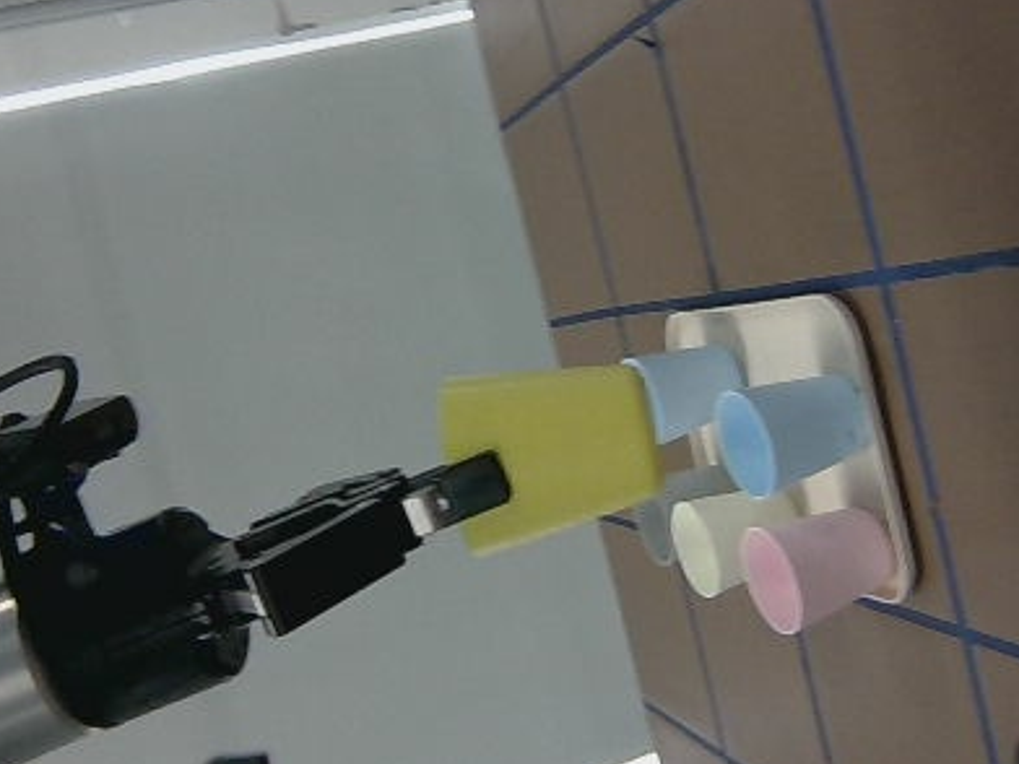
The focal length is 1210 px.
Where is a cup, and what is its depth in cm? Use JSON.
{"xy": [786, 432], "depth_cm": 78.6}
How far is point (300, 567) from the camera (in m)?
0.42
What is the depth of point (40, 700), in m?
0.44
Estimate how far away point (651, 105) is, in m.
1.01
